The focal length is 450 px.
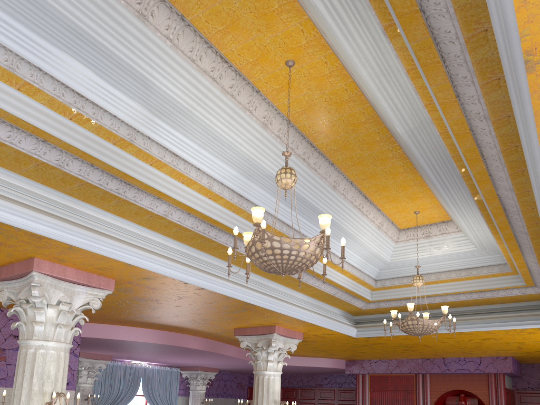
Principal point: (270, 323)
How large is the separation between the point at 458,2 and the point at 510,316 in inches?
281

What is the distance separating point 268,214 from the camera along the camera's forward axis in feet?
19.9

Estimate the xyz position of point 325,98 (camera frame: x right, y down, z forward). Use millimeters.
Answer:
(582, -2380, 4766)

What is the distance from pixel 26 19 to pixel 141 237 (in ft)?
8.05

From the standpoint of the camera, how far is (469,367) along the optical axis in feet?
42.7

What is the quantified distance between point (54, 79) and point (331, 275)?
17.1 ft

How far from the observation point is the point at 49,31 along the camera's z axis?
3383 millimetres

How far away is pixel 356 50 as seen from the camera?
11.4 ft

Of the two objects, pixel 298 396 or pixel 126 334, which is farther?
pixel 298 396

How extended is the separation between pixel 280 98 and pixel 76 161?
2.19 meters

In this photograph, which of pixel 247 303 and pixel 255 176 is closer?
pixel 255 176

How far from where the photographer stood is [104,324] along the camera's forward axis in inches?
372

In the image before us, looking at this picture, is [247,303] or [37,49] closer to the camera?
[37,49]

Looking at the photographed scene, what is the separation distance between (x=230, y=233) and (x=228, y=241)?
150 millimetres

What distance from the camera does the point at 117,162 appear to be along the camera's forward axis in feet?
14.1

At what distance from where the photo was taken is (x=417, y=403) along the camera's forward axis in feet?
45.8

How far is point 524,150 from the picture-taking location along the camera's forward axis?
2774 millimetres

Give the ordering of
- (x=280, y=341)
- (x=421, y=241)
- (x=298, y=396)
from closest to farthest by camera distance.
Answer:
(x=421, y=241) < (x=280, y=341) < (x=298, y=396)

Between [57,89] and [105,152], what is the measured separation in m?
0.64

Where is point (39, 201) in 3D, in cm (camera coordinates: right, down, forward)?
(-223, -119, 436)

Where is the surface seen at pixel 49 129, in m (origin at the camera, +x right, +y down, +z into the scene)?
(-1.83, -1.61, 3.76)

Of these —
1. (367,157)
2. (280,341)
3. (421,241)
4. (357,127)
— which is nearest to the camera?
(357,127)

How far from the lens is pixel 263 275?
7358 millimetres
